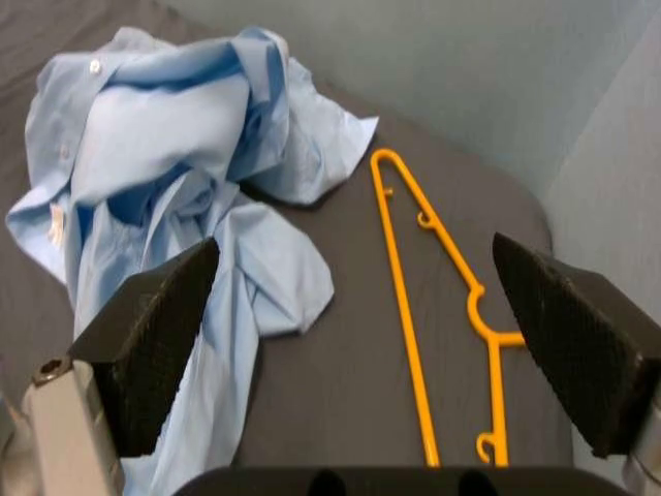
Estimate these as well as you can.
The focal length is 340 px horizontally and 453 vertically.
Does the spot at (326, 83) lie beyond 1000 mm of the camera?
No.

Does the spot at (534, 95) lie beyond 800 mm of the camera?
No.

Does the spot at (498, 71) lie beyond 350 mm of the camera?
Yes.

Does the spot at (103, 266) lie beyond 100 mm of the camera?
Yes.

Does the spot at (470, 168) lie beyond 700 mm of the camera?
No.

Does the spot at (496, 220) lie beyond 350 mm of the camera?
Yes.

